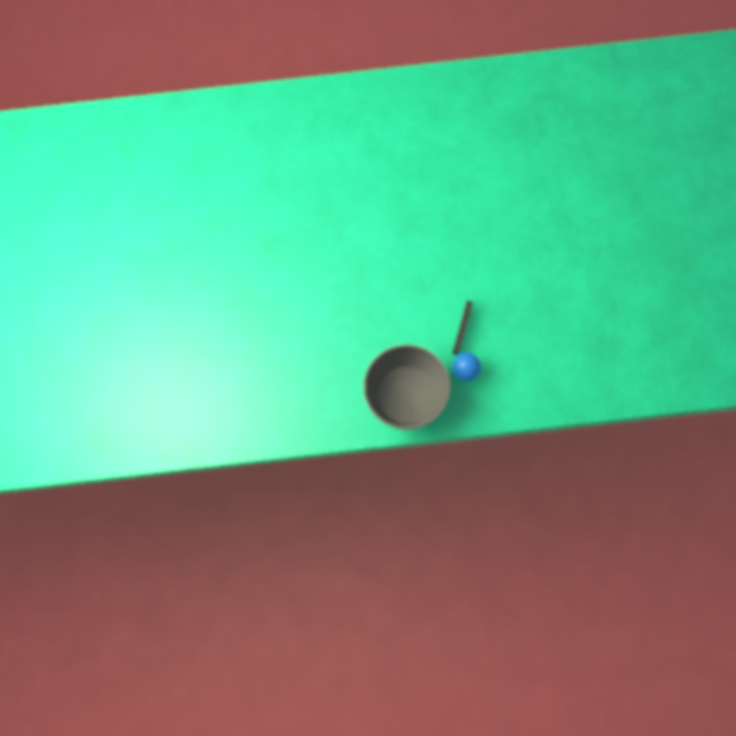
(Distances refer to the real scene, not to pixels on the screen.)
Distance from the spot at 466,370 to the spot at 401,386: 3.8 in
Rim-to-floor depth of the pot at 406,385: 2.1 in
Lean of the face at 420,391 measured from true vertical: 90°
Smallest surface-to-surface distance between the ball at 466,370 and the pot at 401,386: 0.7 in
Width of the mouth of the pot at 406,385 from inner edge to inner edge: 4.4 in
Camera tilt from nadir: 15°
